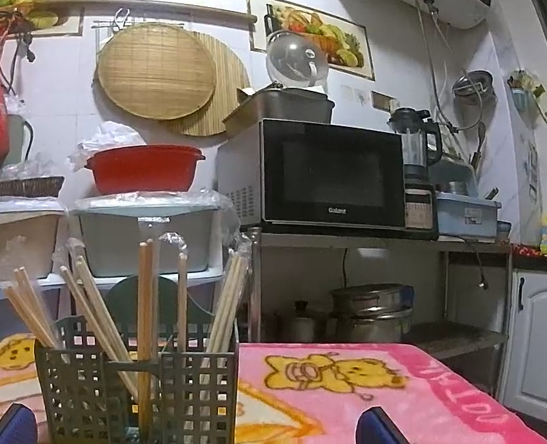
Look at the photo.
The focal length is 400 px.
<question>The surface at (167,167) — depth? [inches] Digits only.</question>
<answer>35</answer>
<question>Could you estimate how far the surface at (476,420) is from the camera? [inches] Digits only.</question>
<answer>15</answer>
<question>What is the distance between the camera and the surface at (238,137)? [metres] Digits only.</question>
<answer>1.11</answer>
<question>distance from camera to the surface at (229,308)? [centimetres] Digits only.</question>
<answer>35</answer>
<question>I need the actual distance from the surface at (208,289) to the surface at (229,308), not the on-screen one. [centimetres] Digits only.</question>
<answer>56</answer>
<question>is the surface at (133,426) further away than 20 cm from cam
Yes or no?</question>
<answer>yes</answer>
